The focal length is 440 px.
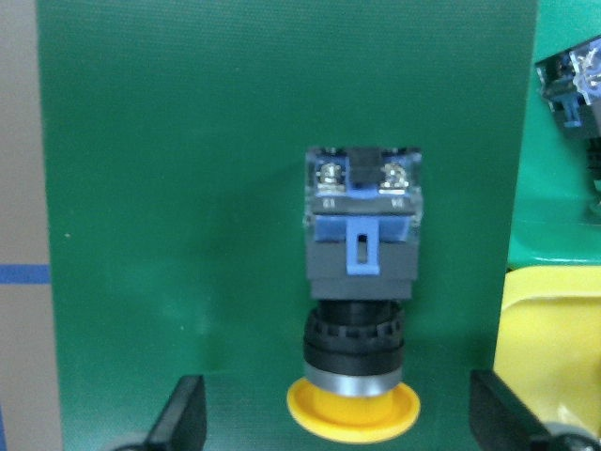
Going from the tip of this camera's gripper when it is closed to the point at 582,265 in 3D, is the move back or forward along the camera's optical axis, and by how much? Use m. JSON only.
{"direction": "forward", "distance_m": 0.034}

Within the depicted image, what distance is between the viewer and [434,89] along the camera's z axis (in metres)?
0.136

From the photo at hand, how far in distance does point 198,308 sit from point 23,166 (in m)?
0.123

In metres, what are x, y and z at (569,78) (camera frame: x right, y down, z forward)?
(0.113, -0.062, 0.184)

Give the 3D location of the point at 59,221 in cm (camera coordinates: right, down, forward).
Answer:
(-7.6, -0.1, 13.6)

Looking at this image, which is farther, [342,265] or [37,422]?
[37,422]

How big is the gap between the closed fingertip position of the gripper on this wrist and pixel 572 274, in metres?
0.117

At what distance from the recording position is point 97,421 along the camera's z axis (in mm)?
150

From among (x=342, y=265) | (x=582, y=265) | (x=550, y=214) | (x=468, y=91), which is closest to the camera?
(x=342, y=265)

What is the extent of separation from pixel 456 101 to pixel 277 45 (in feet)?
0.192

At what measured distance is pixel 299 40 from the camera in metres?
0.132

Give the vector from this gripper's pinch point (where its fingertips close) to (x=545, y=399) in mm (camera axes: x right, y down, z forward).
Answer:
(119, 36, 74)

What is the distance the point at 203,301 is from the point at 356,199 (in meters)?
0.065

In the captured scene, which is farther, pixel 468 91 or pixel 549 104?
pixel 549 104

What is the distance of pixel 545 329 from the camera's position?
0.226 m

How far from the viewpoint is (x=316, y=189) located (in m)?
0.115

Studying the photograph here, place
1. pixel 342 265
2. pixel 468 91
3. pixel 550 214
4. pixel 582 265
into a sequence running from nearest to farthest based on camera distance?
pixel 342 265, pixel 468 91, pixel 582 265, pixel 550 214

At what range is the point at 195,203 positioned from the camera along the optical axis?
0.139 meters

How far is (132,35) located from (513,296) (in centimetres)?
17.9

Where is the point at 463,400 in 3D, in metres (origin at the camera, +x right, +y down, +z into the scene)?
(0.058, 0.063, 0.156)

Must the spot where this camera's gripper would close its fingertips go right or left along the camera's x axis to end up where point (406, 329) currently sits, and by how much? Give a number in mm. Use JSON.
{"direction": "right", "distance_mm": 24}

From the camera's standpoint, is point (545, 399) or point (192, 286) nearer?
point (192, 286)

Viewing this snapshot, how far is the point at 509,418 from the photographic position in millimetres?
116

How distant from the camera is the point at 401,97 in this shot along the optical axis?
0.447ft

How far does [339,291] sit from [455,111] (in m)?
0.069

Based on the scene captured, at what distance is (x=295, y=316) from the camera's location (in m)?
0.148

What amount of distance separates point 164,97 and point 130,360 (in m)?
0.087
